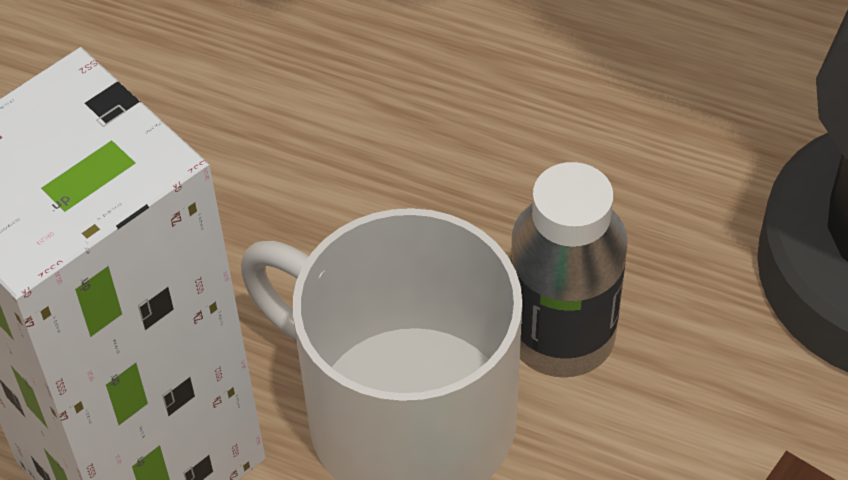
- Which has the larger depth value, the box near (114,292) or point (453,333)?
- Point (453,333) is farther.
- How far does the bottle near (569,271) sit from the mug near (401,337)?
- It comes to 0.096 meters.
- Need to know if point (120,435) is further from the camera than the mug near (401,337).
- No
